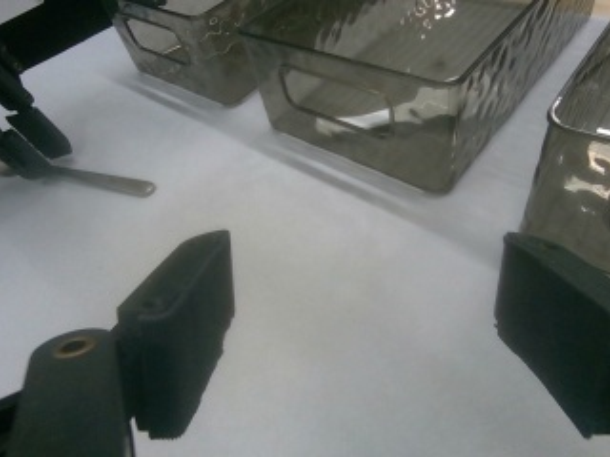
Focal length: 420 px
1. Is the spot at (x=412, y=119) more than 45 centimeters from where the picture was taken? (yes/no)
no
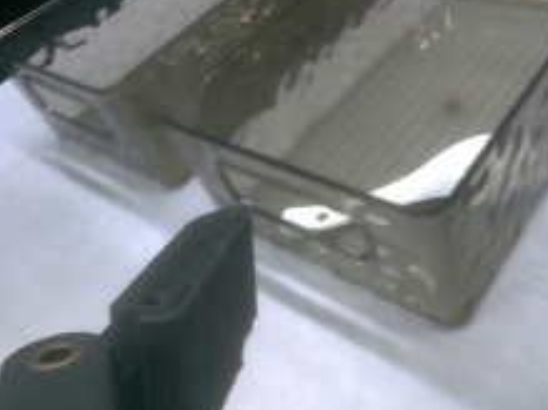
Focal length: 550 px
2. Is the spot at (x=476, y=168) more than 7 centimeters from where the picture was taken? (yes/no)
yes
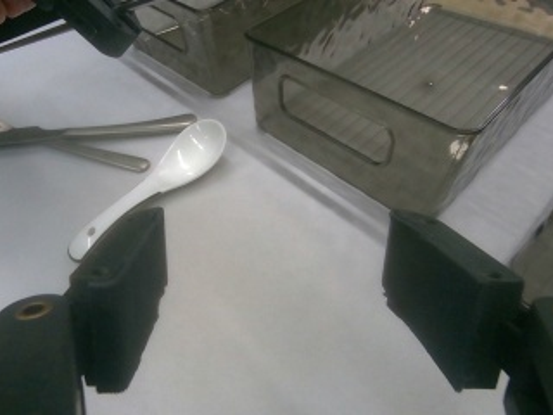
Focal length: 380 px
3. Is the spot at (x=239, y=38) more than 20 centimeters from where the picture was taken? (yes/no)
yes
